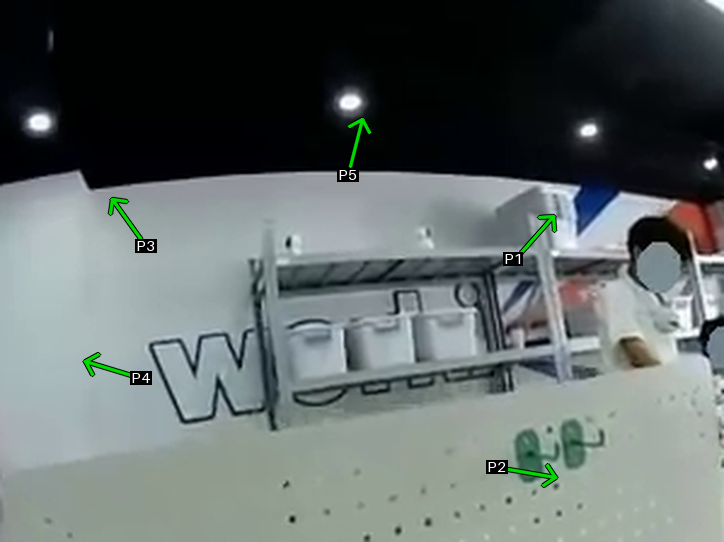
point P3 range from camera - 2.70m
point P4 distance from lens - 2.33m
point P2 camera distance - 0.40m
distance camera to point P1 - 2.97m
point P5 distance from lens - 3.04m
